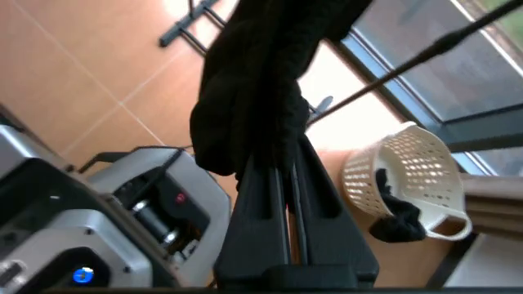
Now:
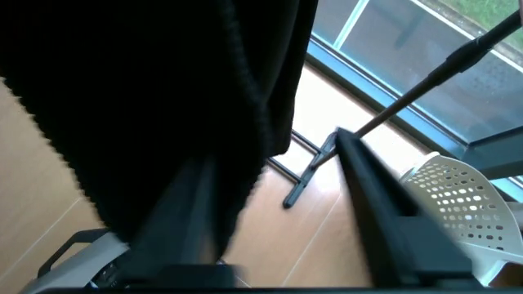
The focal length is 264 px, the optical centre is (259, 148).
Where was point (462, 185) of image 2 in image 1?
[428, 154]
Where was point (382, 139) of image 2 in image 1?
[371, 107]
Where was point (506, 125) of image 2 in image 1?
[476, 108]
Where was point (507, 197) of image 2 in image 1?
[461, 168]
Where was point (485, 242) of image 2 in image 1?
[435, 201]
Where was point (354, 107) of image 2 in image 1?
[349, 74]
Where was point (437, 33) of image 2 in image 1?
[437, 16]
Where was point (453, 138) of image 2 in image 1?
[430, 115]
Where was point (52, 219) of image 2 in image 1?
[68, 140]
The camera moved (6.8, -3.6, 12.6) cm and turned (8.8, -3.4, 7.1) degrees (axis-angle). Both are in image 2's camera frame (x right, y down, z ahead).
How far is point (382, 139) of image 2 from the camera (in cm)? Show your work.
Same point in image 1: (371, 107)
Lens distortion: small
Without the rotation = (371, 107) rotated by (-8.8, 3.4, -7.1) degrees = (384, 133)
Shift in y = 133 - 139 = -6 px, too small to triangulate
Estimated depth: about 124.2 cm
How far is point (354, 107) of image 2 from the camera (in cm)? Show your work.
Same point in image 1: (349, 74)
Lens distortion: small
Without the rotation = (349, 74) rotated by (-8.8, 3.4, -7.1) degrees = (356, 104)
Shift in y = 104 - 107 = -3 px, too small to triangulate
Estimated depth: about 126.1 cm
